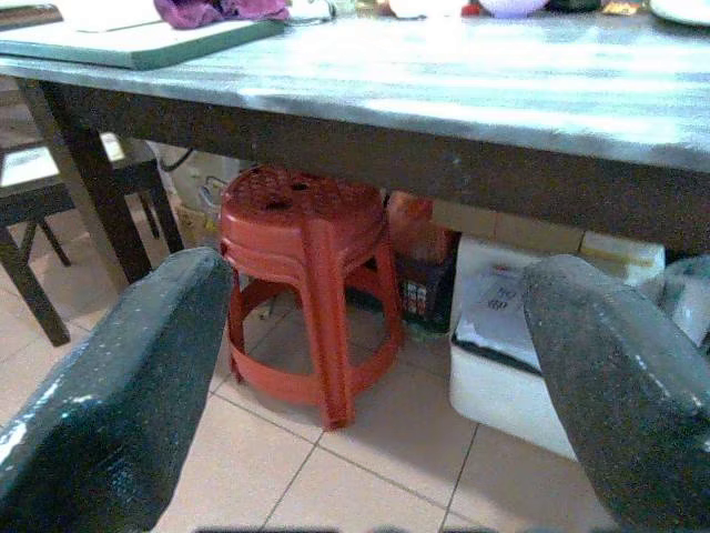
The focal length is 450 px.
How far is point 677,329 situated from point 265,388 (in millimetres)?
934

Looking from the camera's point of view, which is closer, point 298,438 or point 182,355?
point 182,355

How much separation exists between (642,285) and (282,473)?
805mm

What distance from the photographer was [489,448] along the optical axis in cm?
91.3

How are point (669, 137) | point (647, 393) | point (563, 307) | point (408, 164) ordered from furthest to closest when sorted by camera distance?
point (408, 164) → point (669, 137) → point (563, 307) → point (647, 393)

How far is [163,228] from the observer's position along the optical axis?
3.906 feet

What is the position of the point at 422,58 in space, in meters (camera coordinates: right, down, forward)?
(0.084, -0.247, 0.543)

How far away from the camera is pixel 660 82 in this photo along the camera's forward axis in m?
0.425

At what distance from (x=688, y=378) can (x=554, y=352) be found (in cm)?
2.8

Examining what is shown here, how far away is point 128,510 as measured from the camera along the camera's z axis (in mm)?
62

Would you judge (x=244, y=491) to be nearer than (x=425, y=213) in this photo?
Yes

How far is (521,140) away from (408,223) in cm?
73.1

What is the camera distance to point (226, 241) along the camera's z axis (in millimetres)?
811

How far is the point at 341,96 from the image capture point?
0.423 metres

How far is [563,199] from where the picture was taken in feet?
1.283

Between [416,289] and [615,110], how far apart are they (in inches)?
32.05

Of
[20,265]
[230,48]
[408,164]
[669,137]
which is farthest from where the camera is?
[20,265]

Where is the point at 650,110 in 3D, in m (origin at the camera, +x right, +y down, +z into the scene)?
(0.240, -0.122, 0.359)

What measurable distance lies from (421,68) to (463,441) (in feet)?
2.442

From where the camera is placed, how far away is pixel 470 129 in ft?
1.197

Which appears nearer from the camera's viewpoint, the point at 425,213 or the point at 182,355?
the point at 182,355

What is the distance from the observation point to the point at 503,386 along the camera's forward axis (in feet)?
2.784

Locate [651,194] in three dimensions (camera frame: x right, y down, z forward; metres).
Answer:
(0.237, -0.053, 0.352)
